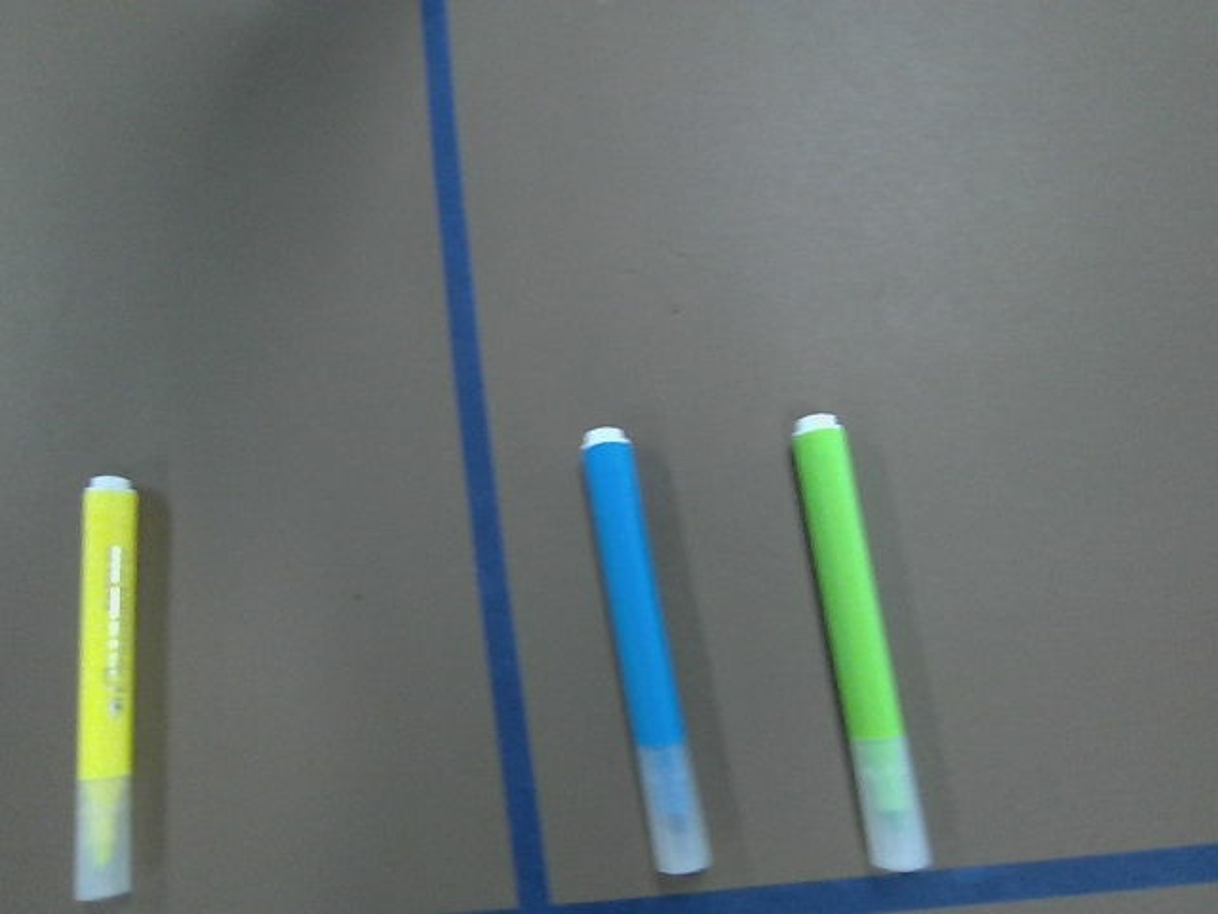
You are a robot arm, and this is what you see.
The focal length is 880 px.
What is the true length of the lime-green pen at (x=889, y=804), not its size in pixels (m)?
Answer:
0.132
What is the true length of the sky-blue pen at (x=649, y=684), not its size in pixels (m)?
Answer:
0.133
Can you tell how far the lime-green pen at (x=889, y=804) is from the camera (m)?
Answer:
0.248
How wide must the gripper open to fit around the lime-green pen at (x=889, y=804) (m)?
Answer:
0.016
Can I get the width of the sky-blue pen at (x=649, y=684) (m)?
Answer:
0.016
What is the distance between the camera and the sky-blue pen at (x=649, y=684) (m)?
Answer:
0.260
